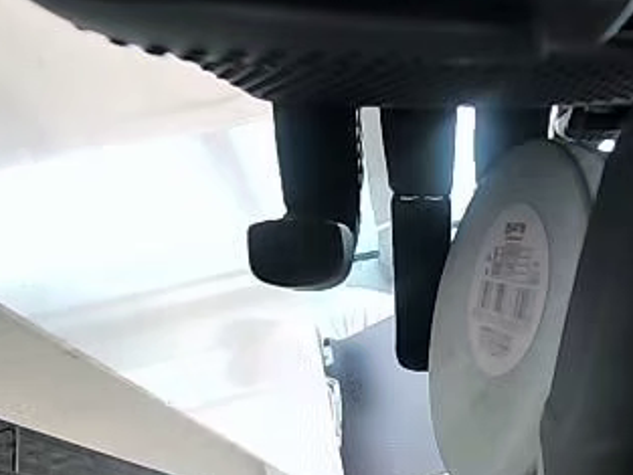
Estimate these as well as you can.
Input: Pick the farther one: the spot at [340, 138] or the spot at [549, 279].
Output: Comparing the spot at [549, 279] and the spot at [340, 138], the more distant object is the spot at [340, 138].
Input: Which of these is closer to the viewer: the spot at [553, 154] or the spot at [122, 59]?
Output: Comparing the spot at [553, 154] with the spot at [122, 59], the nearer to the camera is the spot at [553, 154].
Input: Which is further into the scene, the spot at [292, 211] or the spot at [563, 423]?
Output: Checking the spot at [292, 211] against the spot at [563, 423], the farther from the camera turns out to be the spot at [292, 211].
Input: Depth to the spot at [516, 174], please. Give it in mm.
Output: The camera sees the spot at [516, 174] at a depth of 98mm.
